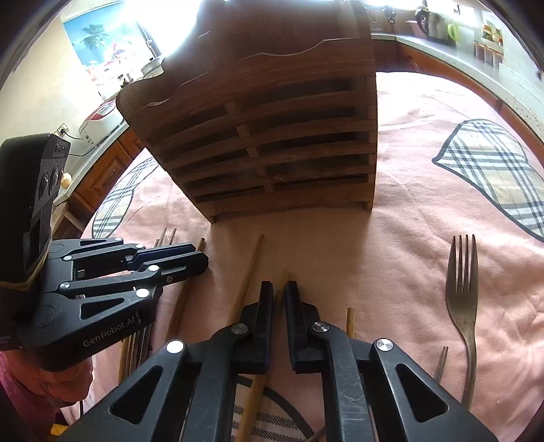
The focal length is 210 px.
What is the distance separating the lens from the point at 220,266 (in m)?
0.145

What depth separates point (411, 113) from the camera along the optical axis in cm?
18.5

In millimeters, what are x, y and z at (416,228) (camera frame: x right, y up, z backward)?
(92, 3, -115)

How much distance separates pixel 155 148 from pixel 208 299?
10.7 centimetres

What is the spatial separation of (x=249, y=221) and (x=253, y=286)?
0.177 ft

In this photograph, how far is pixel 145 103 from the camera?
9.4cm

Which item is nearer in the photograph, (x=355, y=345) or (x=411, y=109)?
(x=355, y=345)

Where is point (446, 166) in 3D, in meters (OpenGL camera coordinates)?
(0.149, 0.058, -0.131)

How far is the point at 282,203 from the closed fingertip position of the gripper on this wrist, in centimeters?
6.0

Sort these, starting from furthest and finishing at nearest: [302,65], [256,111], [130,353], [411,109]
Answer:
[411,109], [130,353], [256,111], [302,65]

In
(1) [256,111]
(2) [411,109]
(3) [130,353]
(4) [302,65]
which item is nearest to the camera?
(4) [302,65]

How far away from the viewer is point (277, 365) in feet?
0.317

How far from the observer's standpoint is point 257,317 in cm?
8.8

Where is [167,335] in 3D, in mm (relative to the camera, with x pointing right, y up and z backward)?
(-77, -72, -121)

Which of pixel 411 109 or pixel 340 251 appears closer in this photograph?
pixel 340 251

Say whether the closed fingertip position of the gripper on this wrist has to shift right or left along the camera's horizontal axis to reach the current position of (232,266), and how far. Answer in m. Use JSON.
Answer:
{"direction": "left", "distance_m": 0.031}

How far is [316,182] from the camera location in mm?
128

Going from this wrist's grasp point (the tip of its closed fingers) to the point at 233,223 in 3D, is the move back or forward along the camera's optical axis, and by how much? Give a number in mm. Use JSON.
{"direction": "forward", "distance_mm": 35}

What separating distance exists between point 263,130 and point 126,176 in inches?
14.96

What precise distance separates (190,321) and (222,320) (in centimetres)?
2.6

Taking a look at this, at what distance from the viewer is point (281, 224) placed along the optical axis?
14.9 centimetres

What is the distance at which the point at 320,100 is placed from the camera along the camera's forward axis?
0.081 meters

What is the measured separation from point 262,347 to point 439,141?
0.230 meters

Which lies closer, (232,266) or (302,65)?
(302,65)

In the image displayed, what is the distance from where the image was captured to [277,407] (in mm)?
83

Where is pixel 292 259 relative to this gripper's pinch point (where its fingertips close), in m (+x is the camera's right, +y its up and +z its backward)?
(0.009, 0.020, -0.003)
